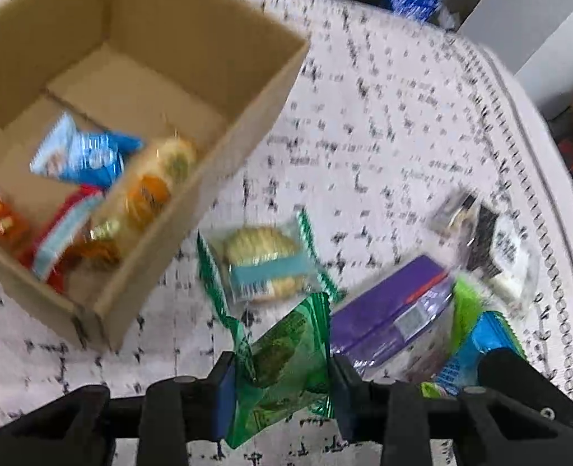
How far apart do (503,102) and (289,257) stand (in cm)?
35.5

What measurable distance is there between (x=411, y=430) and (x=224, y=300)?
172 millimetres

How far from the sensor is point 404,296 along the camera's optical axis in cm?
25.0

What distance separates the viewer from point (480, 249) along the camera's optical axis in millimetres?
290

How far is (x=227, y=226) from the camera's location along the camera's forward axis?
0.268 m

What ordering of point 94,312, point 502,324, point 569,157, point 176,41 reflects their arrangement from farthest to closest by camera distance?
point 569,157 > point 176,41 > point 502,324 > point 94,312

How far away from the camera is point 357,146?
0.327m

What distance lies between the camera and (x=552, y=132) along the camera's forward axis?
32.29 inches

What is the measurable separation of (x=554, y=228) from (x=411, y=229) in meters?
0.185

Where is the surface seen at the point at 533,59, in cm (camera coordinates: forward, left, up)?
(72.1, -52.5, 38.0)

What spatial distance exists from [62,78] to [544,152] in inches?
19.29

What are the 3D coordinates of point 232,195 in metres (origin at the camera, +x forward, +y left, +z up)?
(0.280, 0.036, 0.026)

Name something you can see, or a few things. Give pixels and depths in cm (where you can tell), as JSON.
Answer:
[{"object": "purple packet", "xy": [390, 321], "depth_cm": 24.0}, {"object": "cardboard box", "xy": [200, 203]}, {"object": "green snack packet", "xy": [284, 372], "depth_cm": 13.9}, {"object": "round cracker pack", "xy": [264, 259], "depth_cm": 24.4}]

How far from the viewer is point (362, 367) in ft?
0.734

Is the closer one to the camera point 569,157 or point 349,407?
point 349,407

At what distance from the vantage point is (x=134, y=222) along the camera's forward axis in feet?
0.671

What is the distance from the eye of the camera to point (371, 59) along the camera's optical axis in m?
0.386

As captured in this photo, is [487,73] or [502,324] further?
[487,73]
